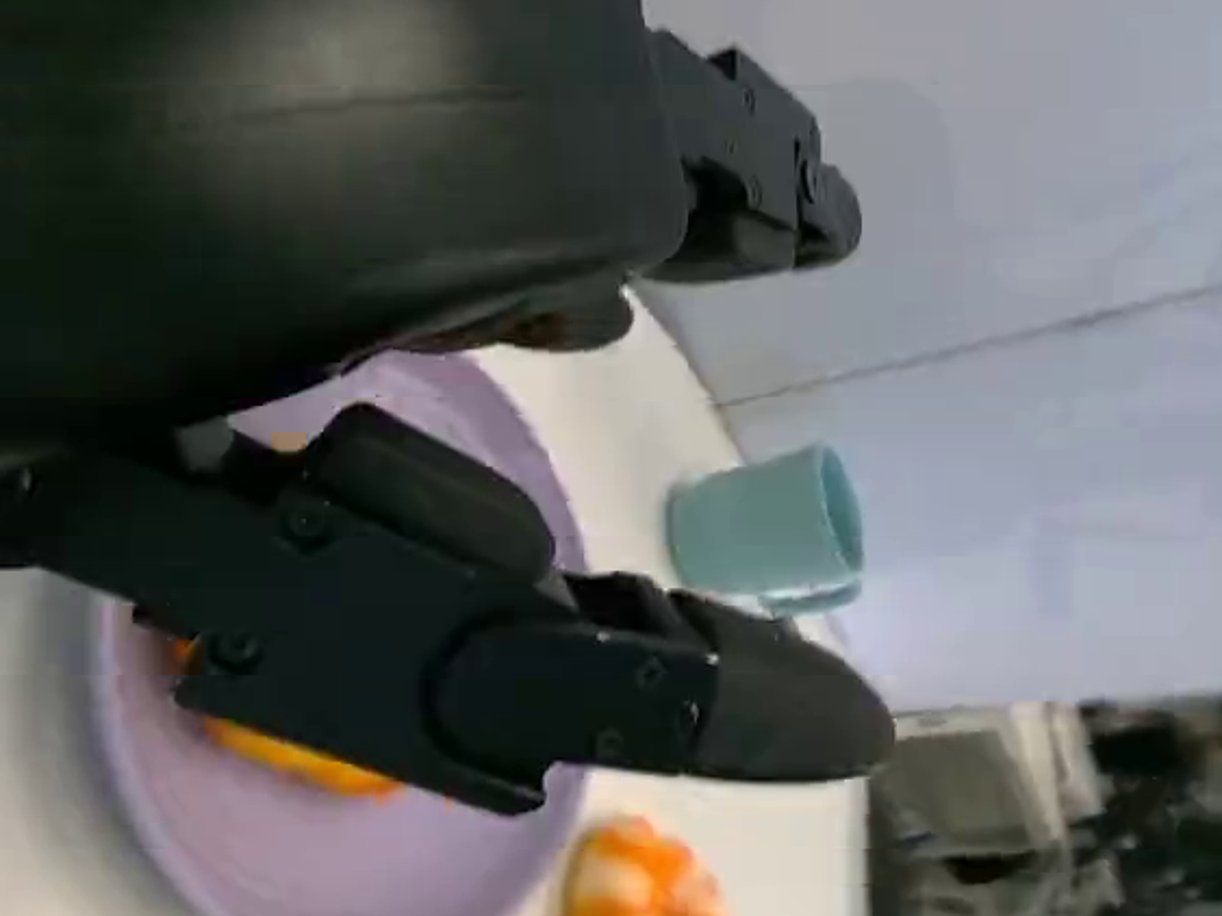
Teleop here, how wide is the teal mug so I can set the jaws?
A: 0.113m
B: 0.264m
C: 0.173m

A

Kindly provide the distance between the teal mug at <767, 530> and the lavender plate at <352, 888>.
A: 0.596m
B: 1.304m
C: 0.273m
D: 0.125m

C

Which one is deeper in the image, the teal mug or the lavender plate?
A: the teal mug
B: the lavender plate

A

